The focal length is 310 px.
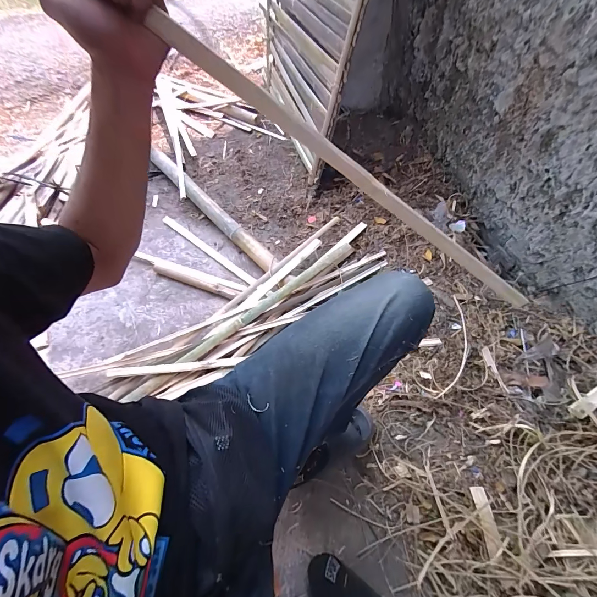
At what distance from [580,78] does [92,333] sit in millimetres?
1435

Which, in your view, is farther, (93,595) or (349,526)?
(349,526)

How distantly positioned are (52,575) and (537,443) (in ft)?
2.73

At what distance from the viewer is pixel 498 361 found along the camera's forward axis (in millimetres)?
824

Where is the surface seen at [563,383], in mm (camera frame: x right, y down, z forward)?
(623, 198, 738)

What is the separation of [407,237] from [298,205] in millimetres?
439

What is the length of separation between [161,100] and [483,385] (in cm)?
213.2

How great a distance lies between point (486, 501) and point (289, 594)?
0.45 meters

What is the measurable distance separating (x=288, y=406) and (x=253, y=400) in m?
0.05

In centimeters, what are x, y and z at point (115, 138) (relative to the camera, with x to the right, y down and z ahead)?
(-22.1, -19.4, 36.7)

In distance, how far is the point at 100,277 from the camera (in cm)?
45.4

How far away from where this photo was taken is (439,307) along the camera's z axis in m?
0.92

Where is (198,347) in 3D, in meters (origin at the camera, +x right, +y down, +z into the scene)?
(-0.283, 0.134, 0.882)

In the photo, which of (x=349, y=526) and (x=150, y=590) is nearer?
(x=150, y=590)

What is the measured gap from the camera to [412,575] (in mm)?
657

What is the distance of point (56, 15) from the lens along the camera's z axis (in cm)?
27.6

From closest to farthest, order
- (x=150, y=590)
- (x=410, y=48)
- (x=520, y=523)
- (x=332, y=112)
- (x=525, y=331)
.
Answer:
1. (x=150, y=590)
2. (x=520, y=523)
3. (x=525, y=331)
4. (x=332, y=112)
5. (x=410, y=48)

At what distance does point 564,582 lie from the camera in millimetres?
589

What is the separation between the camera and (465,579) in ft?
2.10

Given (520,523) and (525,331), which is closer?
(520,523)

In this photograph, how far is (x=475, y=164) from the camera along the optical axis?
102.2 cm

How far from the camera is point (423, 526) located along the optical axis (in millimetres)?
687

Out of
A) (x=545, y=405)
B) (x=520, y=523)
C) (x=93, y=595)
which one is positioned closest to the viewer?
(x=93, y=595)
